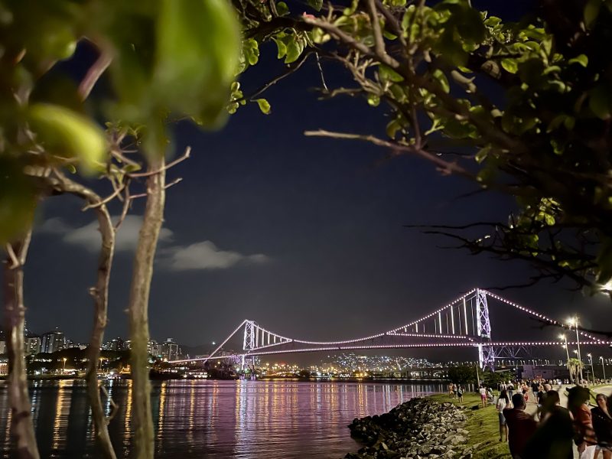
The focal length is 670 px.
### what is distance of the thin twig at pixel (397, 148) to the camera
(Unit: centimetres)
Approximately 212.2 centimetres.

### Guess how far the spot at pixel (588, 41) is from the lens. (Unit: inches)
Roughly 88.6 inches from the viewpoint.

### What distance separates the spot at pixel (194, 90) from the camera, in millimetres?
The depth is 1246 millimetres.

